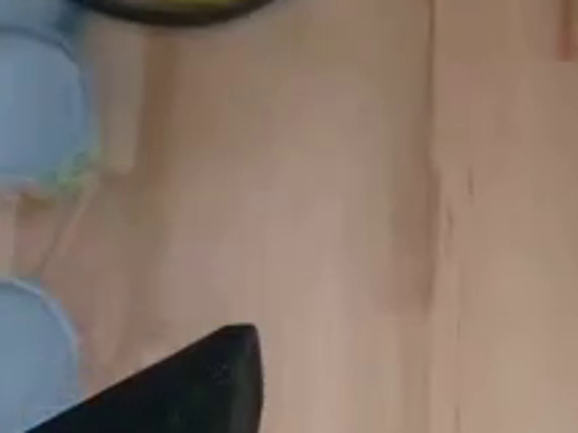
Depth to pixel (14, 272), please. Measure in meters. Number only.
0.397
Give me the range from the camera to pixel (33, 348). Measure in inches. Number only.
13.4
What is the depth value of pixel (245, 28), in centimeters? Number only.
43.2
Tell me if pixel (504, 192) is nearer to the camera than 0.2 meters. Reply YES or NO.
NO
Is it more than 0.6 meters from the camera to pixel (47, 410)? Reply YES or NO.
NO
